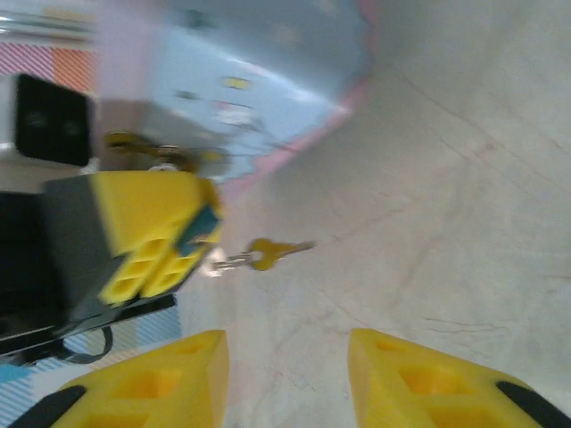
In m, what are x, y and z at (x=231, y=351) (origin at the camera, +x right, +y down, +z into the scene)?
(-0.056, 0.154, 0.394)

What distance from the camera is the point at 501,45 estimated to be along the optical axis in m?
0.112

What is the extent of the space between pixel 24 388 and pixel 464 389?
76.5 cm

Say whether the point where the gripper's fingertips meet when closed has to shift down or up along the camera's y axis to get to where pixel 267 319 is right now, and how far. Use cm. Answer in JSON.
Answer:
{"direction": "down", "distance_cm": 5.4}

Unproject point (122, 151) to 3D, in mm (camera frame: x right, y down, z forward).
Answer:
(-70, -28, 154)

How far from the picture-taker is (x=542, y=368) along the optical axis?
11.3cm

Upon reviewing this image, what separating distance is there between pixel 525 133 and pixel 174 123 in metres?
0.119

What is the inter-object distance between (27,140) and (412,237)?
0.606 feet

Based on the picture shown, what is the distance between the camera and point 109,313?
153 mm

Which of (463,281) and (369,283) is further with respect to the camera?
(369,283)

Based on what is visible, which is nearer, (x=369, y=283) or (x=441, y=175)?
(x=441, y=175)

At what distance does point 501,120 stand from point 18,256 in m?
0.193

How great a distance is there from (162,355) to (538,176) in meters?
0.118

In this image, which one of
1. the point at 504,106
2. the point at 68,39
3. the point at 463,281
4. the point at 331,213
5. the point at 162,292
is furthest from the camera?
the point at 68,39

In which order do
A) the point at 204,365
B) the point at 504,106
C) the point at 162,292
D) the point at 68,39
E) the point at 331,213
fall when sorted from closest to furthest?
the point at 204,365 < the point at 504,106 < the point at 162,292 < the point at 331,213 < the point at 68,39

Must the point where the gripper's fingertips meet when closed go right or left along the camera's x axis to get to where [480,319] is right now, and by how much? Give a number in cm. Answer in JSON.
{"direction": "right", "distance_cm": 7.3}

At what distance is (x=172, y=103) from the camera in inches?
4.67

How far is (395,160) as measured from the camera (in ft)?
0.514

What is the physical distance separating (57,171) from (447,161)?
18.7cm

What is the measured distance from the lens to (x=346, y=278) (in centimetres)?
19.7

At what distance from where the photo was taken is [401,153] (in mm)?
154

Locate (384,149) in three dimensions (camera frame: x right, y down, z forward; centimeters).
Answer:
(4.8, -3.0, 16.1)

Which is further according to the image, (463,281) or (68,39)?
(68,39)

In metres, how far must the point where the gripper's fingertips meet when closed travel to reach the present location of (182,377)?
0.033

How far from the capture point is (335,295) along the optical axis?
208 millimetres

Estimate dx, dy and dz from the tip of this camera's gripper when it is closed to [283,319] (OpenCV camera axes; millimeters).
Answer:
(0, 46, 180)

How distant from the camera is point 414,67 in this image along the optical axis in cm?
14.2
